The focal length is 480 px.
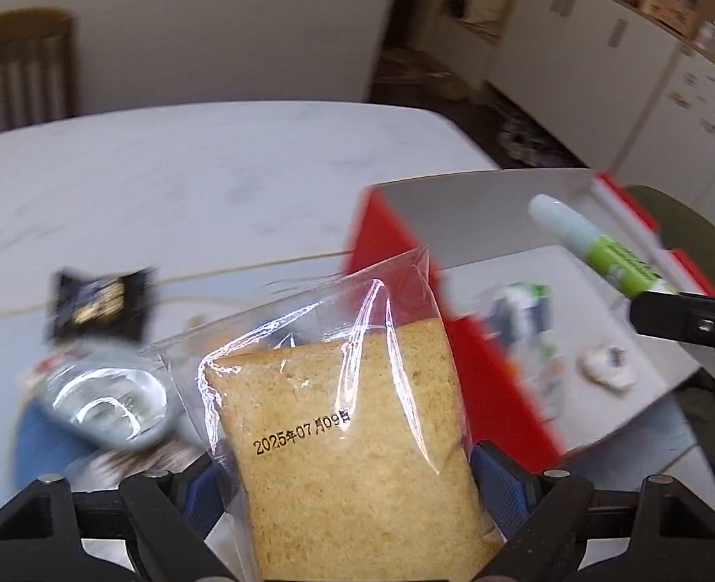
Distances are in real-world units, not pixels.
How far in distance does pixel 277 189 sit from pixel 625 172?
197.4 cm

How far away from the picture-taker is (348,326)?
148mm

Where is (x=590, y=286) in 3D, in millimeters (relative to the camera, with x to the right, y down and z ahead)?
(253, -9, 480)

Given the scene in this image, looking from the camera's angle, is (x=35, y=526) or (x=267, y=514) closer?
(x=35, y=526)

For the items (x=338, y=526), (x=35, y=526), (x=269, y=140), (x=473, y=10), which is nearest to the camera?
(x=35, y=526)

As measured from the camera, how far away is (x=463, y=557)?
117mm

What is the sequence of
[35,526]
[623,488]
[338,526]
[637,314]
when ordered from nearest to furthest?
[35,526], [338,526], [637,314], [623,488]

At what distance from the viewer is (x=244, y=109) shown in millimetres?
576

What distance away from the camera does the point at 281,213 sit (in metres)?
0.451

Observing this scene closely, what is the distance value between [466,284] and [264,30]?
106.3 centimetres

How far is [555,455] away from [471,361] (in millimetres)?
70

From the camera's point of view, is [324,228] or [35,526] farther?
[324,228]

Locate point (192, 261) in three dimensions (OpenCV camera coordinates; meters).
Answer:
(-0.139, -0.026, 0.388)

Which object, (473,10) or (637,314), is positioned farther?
(473,10)

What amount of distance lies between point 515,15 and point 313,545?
2787 mm

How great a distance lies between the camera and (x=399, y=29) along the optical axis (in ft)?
9.811

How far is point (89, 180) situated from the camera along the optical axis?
0.433 metres

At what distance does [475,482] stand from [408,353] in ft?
0.144

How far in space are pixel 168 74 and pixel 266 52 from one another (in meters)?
0.276

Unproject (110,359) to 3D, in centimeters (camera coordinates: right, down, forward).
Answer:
(-17.6, 4.6, 30.8)

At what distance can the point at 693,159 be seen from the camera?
1558mm

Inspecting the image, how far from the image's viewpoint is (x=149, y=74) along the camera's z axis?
3.587ft

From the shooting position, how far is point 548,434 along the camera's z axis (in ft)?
0.696
